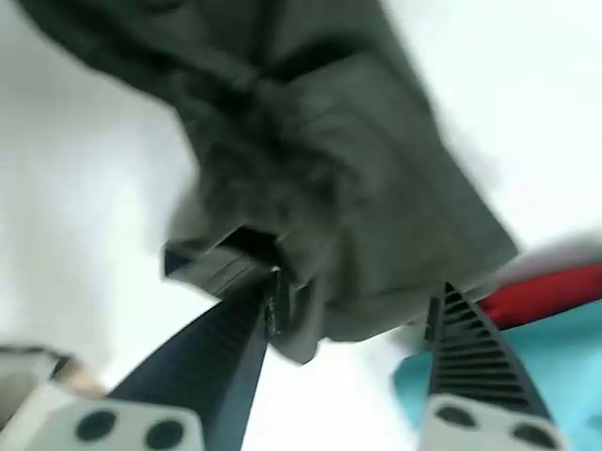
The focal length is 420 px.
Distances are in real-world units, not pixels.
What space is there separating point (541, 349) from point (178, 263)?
17.2 cm

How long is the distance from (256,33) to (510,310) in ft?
0.56

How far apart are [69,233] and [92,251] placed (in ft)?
0.04

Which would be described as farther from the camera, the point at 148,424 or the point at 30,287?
the point at 30,287

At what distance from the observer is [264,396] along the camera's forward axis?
0.835 feet

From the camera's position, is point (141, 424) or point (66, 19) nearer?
point (141, 424)

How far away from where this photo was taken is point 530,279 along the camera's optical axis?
21.5 cm

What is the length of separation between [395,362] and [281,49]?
0.580ft

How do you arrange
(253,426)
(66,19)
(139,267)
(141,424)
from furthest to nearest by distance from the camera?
1. (253,426)
2. (139,267)
3. (66,19)
4. (141,424)

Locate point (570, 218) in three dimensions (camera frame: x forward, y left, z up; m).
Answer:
(0.208, -0.127, 0.004)

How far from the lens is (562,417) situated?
195 mm

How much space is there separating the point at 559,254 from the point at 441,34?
0.409 ft

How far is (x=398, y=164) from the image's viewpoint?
0.590 feet

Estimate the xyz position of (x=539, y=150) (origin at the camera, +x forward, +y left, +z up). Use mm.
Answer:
(194, -105, 34)

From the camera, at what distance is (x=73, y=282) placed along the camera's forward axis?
8.70 inches

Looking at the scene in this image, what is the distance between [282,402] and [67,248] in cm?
14.9

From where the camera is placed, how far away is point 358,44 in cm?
17.4

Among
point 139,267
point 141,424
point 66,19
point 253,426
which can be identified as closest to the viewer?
point 141,424

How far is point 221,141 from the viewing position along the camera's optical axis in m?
0.19

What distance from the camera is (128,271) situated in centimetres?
21.9

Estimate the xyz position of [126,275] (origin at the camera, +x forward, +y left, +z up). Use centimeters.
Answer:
(22.0, 9.5, -2.6)

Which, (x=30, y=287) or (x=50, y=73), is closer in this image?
(x=50, y=73)

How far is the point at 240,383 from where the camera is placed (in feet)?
0.31
